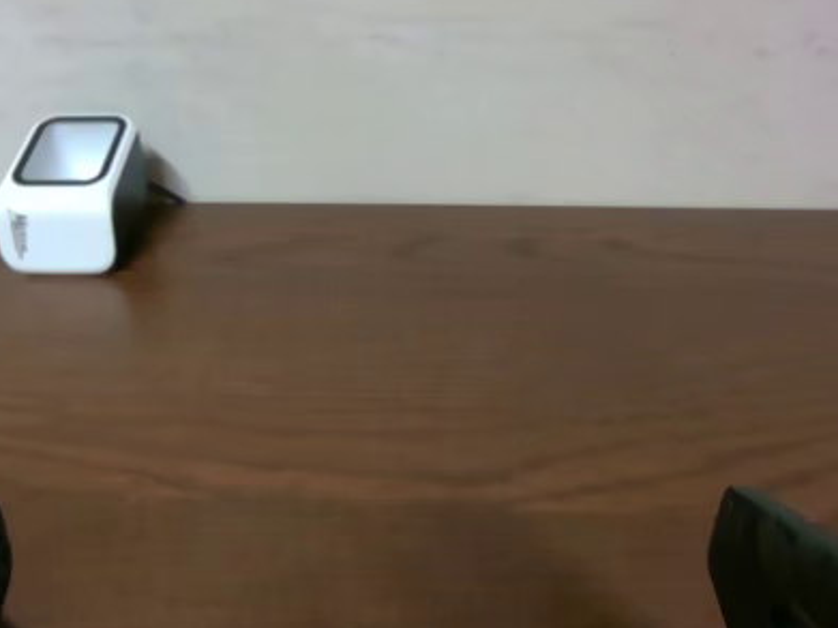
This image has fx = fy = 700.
> Determine the left-right offset of the scanner from the fingertips.
left: 19.5 cm
> How far ahead along the tool axis is the scanner from the TCP?
around 38.8 cm
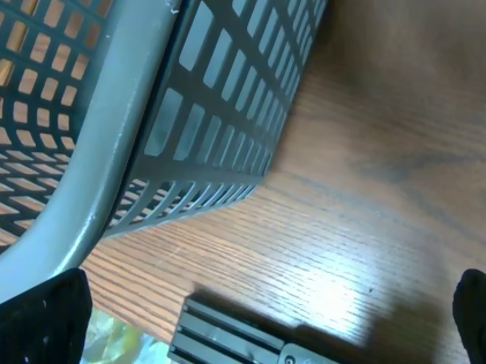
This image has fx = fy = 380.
> Determine the left-right offset of the grey basket at (189, 99) from the fingertips.
left: 3.3 cm
> How far ahead along the tool axis is the grey basket at (189, 99) from the TCP?
around 7.8 cm
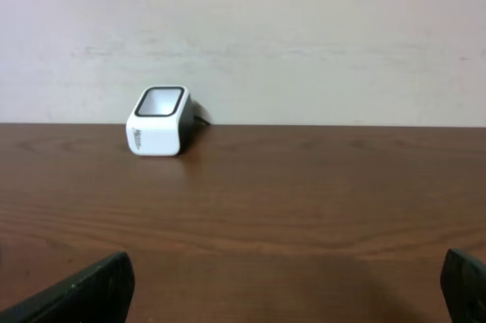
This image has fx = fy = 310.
> Determine the left-right offset of the scanner from the fingertips.
left: 19.6 cm
> How far ahead along the tool axis is the scanner from the TCP?
around 38.7 cm
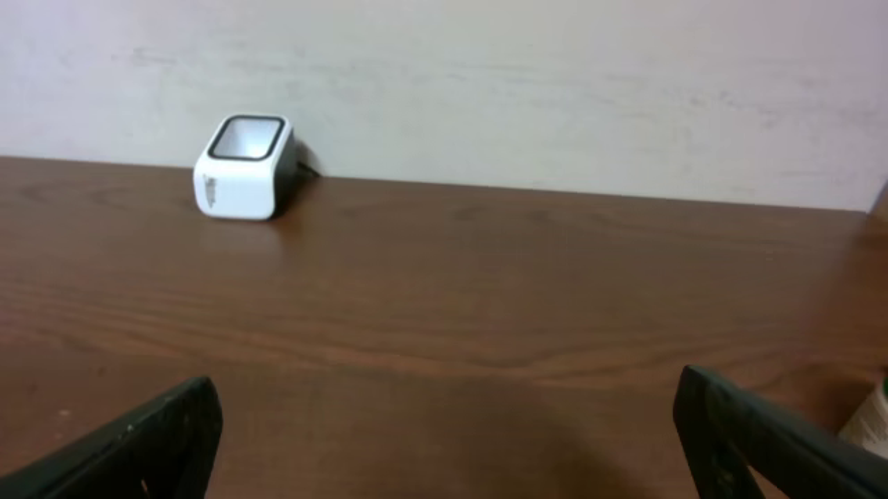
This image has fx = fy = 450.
> Determine the left-right offset of the scanner from the fingertips.
left: 20.6 cm
> How far ahead along the tool axis is the scanner from the TCP?
around 39.0 cm
